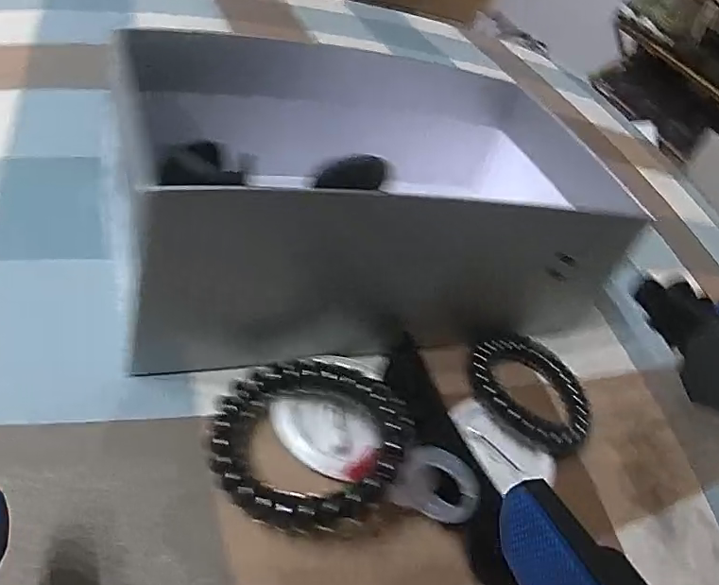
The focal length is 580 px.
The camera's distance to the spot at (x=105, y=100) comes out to 255 mm.
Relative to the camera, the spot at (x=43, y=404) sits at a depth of 139 mm.
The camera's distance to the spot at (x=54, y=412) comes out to 138 mm.
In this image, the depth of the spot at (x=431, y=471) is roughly 148 mm.
